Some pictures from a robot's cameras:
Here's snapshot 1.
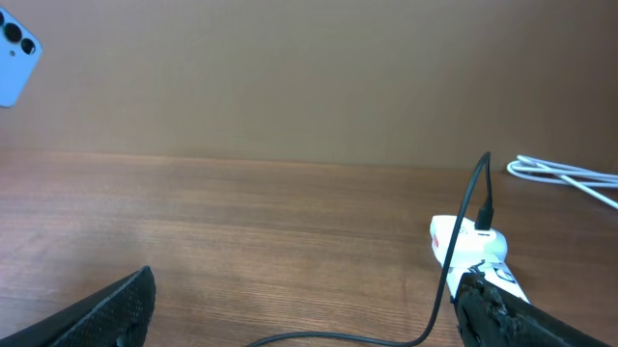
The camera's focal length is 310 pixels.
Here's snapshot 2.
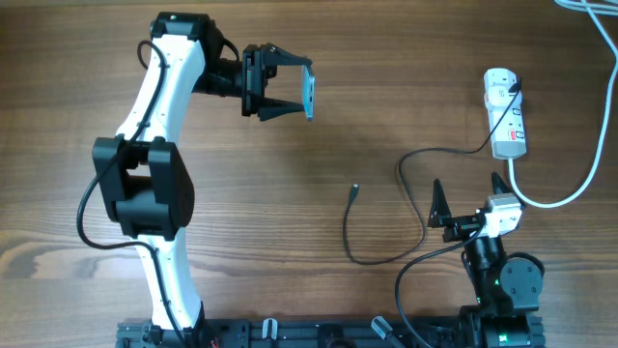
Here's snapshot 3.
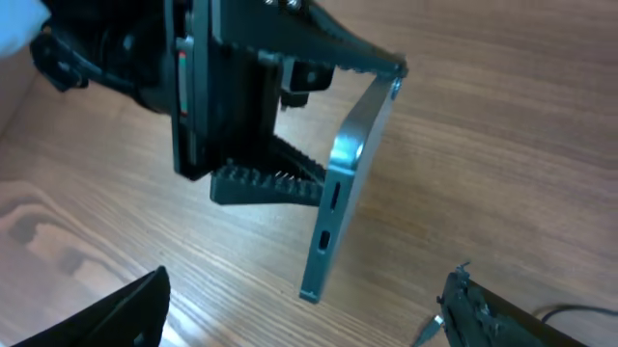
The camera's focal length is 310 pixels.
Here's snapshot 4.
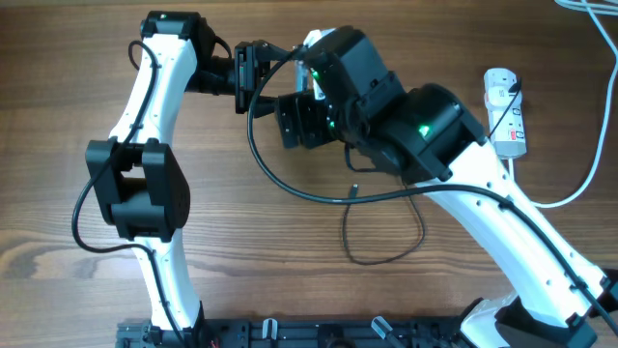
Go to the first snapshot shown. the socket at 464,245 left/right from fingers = 16 centimeters to the right.
